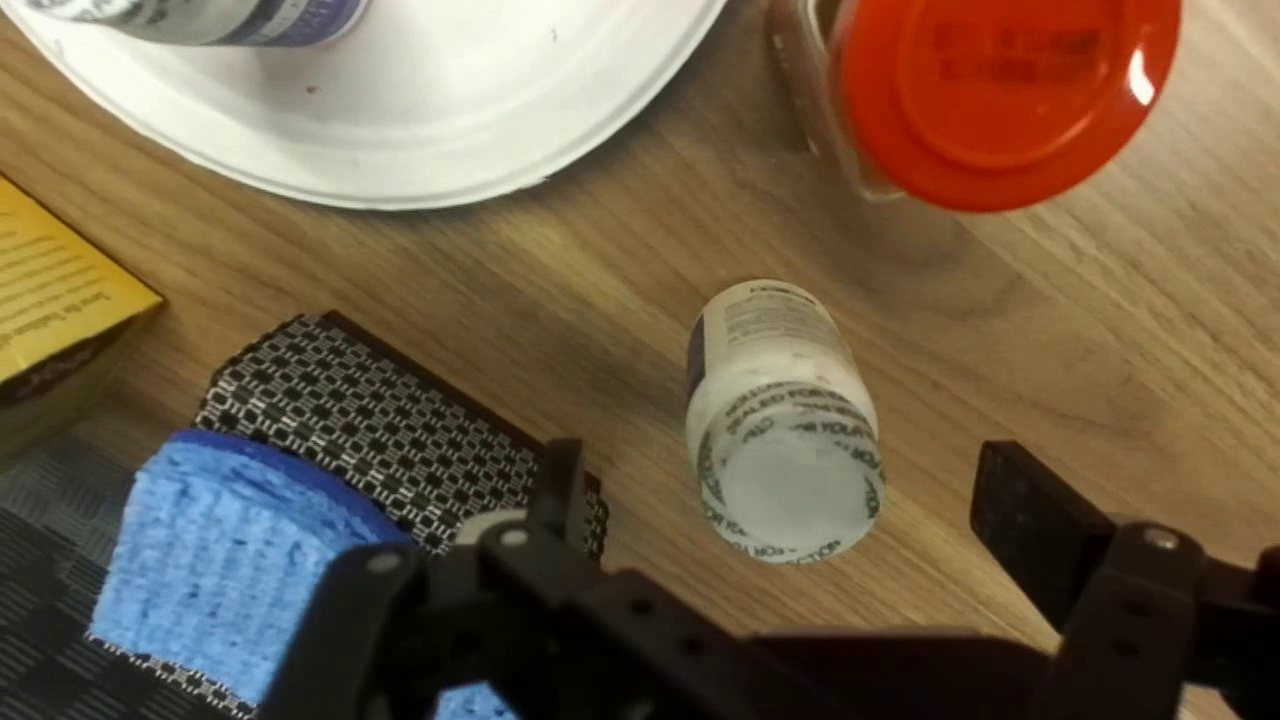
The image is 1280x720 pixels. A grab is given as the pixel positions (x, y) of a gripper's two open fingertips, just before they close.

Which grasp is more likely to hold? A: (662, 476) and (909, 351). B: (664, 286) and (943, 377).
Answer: A

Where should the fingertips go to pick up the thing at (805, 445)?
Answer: [[651, 442], [910, 394]]

